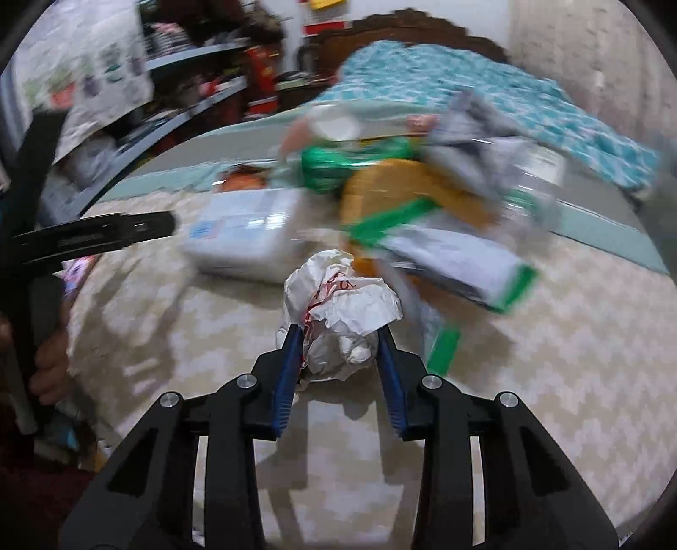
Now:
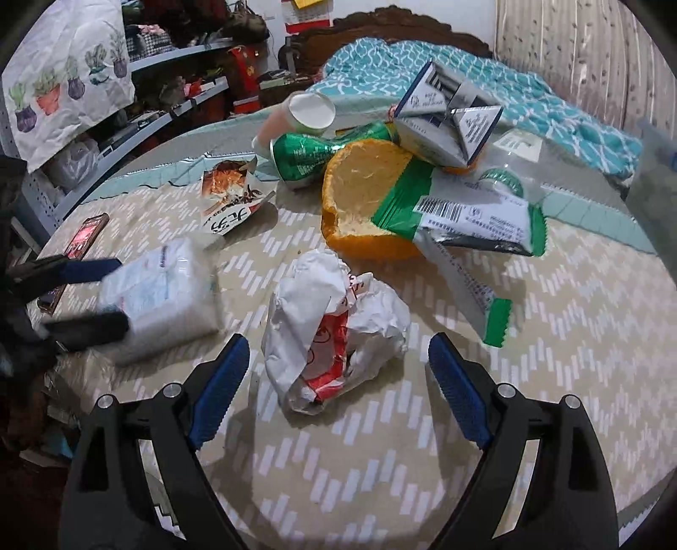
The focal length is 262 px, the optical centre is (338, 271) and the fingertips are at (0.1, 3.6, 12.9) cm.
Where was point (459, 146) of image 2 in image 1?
[482, 176]
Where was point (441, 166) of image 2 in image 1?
[464, 191]
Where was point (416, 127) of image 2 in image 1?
[444, 155]
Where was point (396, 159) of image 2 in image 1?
[421, 180]
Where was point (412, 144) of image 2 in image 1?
[438, 167]
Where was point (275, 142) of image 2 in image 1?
[302, 155]
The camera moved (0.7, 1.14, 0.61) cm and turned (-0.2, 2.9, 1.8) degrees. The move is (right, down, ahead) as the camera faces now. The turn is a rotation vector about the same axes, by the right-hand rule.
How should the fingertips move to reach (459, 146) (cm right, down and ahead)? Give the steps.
Match in image 1: (482, 176)
Lens distortion: too large to triangulate
Estimated depth ≈ 11.1 cm
Right of the camera ≈ 6.1 cm
Down from the camera ≈ -6.3 cm
From the fingertips = (right, down, depth) − fingertips = (6.1, -6.3, 11.1) − (0.1, 3.6, 12.9) = (6.0, -9.9, -1.8) cm
Is that point where the fingertips would close? no
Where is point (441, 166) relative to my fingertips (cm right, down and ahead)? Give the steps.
Match in image 1: (464, 191)
Lens distortion: too large to triangulate
Estimated depth ≈ 14.0 cm
Right of the camera ≈ 6.2 cm
Down from the camera ≈ -6.4 cm
From the fingertips = (right, down, depth) − fingertips = (6.2, -6.4, 14.0) − (0.1, 3.6, 12.9) = (6.1, -10.0, 1.1) cm
Is that point where the fingertips would close? no
